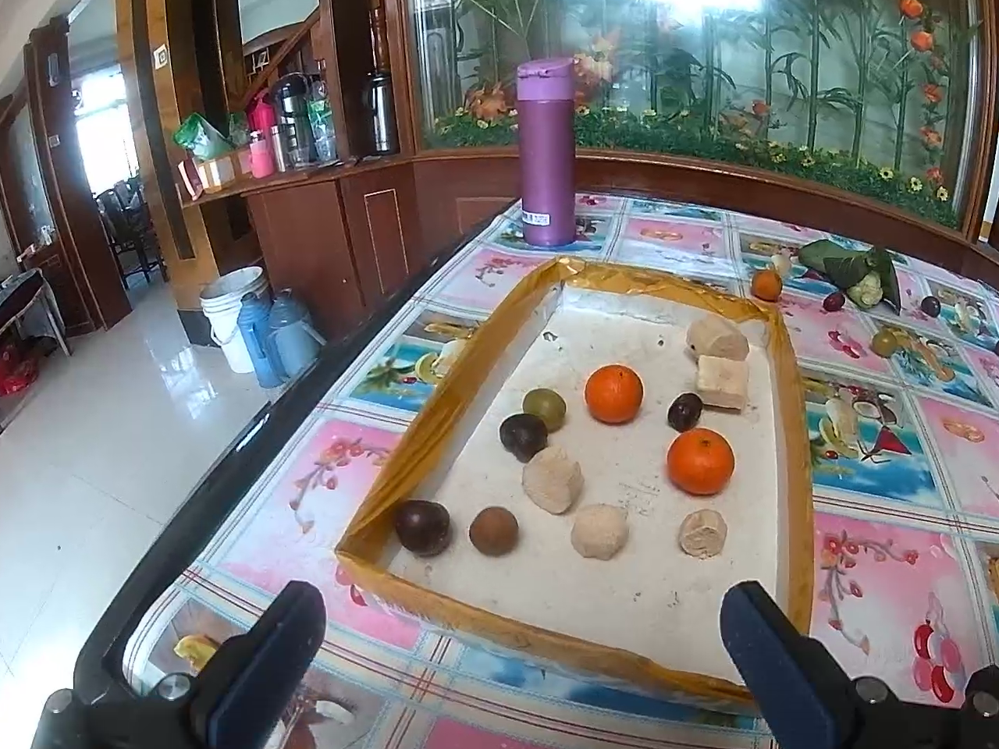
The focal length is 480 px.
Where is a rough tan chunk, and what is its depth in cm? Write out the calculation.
Position in the image: (552, 480)
Opposite edges: (531, 458), (573, 501)
Size in the image = √((573 - 531)² + (501 - 458)²) = 60 px
Real size ≈ 2.9 cm
Distance from the camera = focal length · real size / size in the image = 480 · 2.9 / 60 = 23.2 cm
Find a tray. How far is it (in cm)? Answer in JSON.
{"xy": [634, 618], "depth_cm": 19.3}
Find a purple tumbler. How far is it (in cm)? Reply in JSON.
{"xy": [543, 83], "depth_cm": 38.5}
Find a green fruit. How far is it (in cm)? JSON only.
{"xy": [543, 403], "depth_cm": 27.1}
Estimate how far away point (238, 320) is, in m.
1.471
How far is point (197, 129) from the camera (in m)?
1.165
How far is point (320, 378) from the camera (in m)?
0.332
